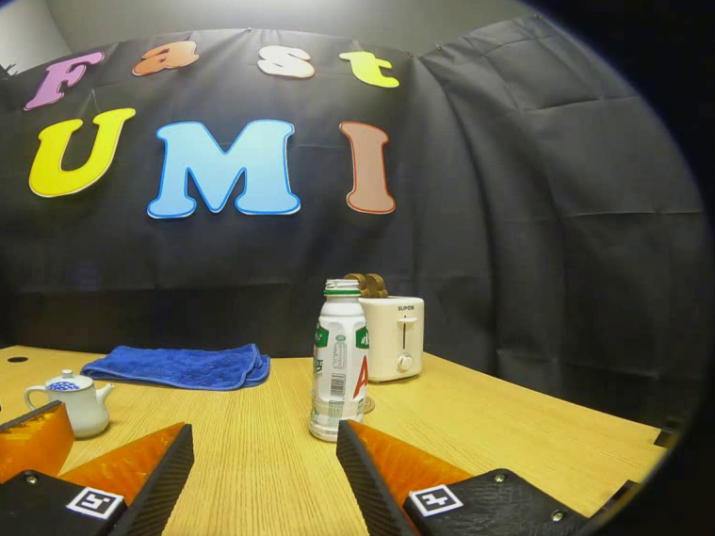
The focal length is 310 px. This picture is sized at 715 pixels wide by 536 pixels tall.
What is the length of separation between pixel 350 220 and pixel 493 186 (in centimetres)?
46.1

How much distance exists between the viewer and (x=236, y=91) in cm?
65.1

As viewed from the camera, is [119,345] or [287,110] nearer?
[119,345]

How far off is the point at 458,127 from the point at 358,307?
0.885 m

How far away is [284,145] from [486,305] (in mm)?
706

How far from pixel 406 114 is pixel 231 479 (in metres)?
1.096

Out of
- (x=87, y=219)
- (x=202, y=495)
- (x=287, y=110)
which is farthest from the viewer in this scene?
(x=287, y=110)

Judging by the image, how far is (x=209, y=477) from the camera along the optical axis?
0.570 feet

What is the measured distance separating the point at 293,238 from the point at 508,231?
589 mm

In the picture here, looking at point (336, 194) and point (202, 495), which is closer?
point (202, 495)

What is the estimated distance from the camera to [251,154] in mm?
635

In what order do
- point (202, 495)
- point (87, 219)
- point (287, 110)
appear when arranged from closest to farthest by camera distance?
point (202, 495), point (87, 219), point (287, 110)

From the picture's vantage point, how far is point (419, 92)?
0.908 metres

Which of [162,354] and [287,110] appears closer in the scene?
[162,354]

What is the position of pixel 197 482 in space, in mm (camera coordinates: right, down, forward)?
(-117, 205, 161)

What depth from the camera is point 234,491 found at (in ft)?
0.532

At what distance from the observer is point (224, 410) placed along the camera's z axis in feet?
1.082

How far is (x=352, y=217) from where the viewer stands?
751 millimetres

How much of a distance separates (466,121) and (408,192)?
396 mm

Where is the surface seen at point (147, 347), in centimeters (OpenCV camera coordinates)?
(-46.5, 20.1, 53.0)

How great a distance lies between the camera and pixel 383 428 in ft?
1.046

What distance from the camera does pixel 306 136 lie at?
713 millimetres

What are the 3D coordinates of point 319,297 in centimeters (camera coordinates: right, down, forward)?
(-8.8, 7.7, 69.5)
